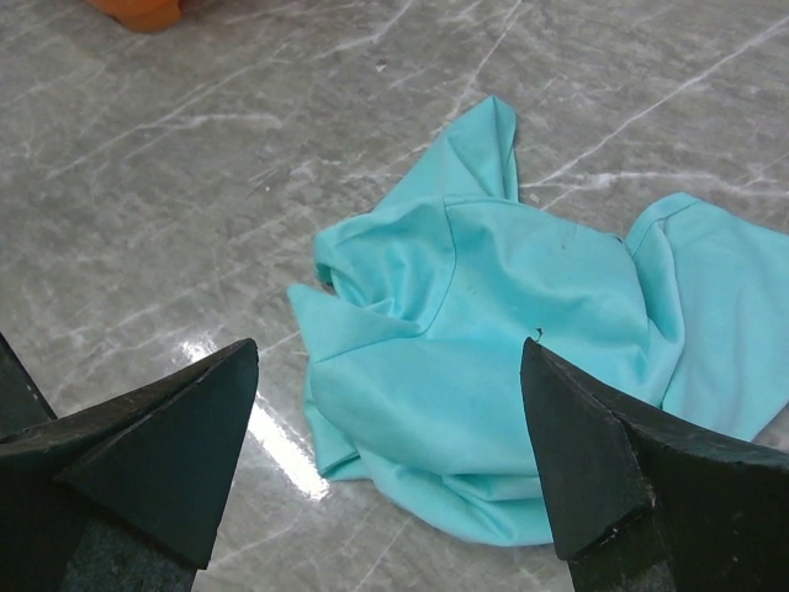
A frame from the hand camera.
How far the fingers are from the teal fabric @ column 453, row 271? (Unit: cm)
19.8 centimeters
